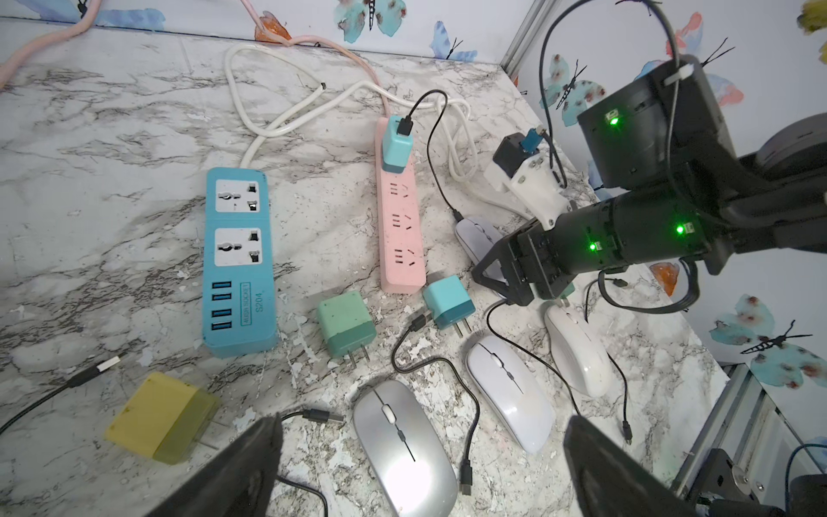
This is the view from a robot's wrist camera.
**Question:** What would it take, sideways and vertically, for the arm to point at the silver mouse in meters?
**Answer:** Left by 0.012 metres; down by 0.137 metres

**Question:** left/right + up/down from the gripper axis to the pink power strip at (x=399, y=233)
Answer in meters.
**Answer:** Left by 0.019 metres; down by 0.027 metres

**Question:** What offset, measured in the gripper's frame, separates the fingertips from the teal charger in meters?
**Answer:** Left by 0.024 metres; up by 0.055 metres; forward by 0.273 metres

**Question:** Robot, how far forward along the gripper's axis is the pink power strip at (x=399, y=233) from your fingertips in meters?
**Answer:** 0.232 metres

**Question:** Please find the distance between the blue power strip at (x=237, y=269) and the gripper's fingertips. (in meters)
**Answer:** 0.209 metres

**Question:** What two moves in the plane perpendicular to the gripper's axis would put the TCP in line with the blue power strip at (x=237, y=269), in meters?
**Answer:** Left by 0.147 metres; down by 0.022 metres

